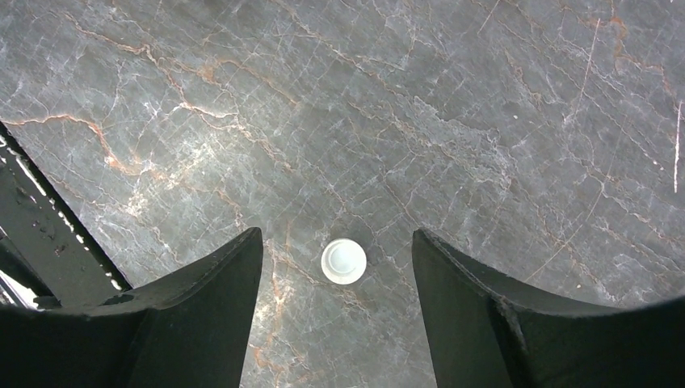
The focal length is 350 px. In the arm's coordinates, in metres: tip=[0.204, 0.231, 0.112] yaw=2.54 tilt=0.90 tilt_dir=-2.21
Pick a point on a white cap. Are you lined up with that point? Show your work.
White cap: pixel (343, 261)
Spot straight below the gripper: (331, 219)
Error right in the picture ≈ 0.009 m
Error up in the picture ≈ -0.030 m
Picture right, in the arm's axes = (cos(yaw), sin(yaw)) = (cos(2.54), sin(2.54)) = (-0.824, 0.566)
Picture up, in the arm's axes = (-sin(yaw), cos(yaw)) = (-0.566, -0.824)
Move = error right * picture right + error up * picture up = 0.009 * (-0.824, 0.566) + (-0.030) * (-0.566, -0.824) = (0.010, 0.030) m
Goal = tip + move = (0.204, 0.231) + (0.010, 0.030) = (0.214, 0.261) m
Length of the move = sqrt(0.010^2 + 0.030^2) = 0.032 m
Lined up (within 0.02 m)? 0.032 >= 0.02, so no
